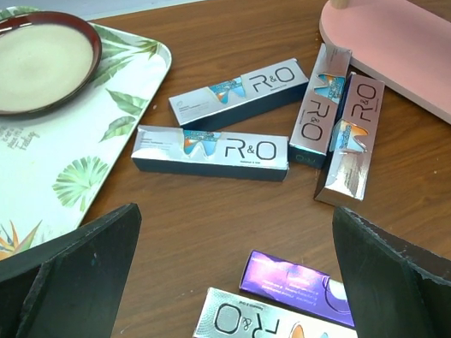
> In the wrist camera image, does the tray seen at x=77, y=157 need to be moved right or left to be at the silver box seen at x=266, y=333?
right
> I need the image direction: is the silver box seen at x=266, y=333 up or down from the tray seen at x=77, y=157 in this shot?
down
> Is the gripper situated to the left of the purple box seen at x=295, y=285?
yes
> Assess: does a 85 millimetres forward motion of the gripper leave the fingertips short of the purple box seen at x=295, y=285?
no
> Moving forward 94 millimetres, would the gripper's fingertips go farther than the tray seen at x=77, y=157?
no
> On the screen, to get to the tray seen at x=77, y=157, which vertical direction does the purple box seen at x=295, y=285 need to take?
up
